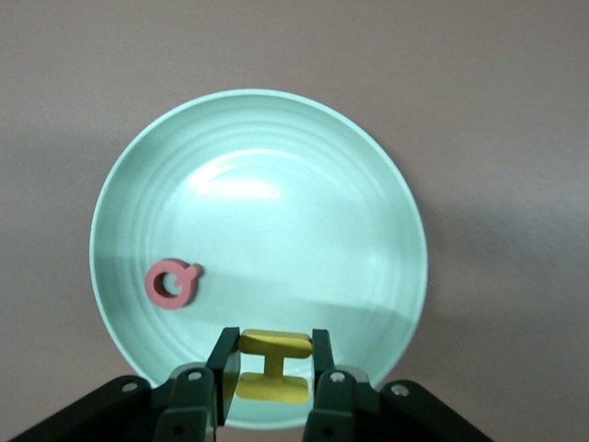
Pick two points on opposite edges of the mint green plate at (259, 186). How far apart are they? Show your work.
Physical span ≈ 19.5 cm
Opposite edges: (90, 237), (423, 236)
Span in the image = √((423 - 90)² + (237 - 236)²) = 333 px
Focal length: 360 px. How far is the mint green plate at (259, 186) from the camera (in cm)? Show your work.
Distance from the camera = focal length · physical span / span in the image = 360 · 19.5 / 333 = 21.1 cm
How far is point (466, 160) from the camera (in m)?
0.21
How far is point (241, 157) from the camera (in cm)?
22.2
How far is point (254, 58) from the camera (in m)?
0.22
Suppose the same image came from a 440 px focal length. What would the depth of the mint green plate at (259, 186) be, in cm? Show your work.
Distance from the camera = focal length · physical span / span in the image = 440 · 19.5 / 333 = 25.8 cm
